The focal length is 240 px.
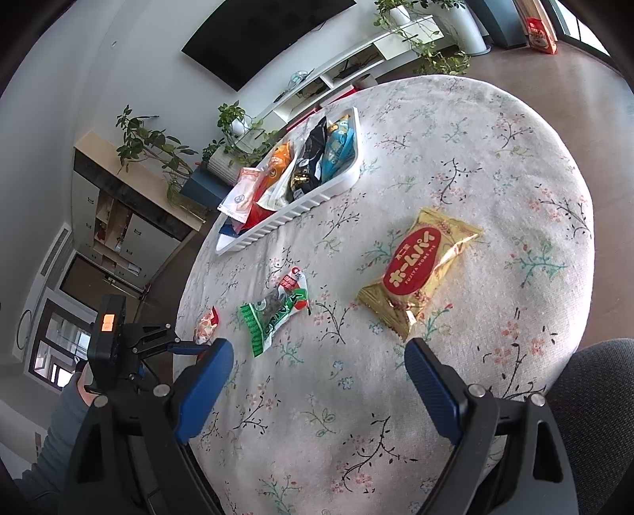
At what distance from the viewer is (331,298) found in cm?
20.5

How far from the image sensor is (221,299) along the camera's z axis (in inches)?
13.85

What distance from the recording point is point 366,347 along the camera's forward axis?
160mm

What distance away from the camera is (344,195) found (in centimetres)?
26.3

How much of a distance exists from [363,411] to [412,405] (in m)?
0.033

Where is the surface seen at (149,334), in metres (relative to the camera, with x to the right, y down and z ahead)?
(-0.228, 0.081, 0.264)

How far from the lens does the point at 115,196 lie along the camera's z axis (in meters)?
2.396

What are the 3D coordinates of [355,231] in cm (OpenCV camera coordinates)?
(3.5, -4.1, 22.4)

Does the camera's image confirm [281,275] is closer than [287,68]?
Yes

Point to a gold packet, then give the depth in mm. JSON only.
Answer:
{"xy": [420, 269], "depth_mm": 138}

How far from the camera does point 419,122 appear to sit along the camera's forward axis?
9.31 inches

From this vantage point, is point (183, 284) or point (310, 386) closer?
point (310, 386)

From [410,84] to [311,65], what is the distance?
1966 millimetres

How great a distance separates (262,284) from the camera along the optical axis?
280mm

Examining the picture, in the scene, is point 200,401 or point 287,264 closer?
point 200,401

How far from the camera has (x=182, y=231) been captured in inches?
121.31

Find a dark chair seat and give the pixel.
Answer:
(594, 396)

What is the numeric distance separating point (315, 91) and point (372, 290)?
7.493 feet

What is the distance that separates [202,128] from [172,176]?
0.701 metres
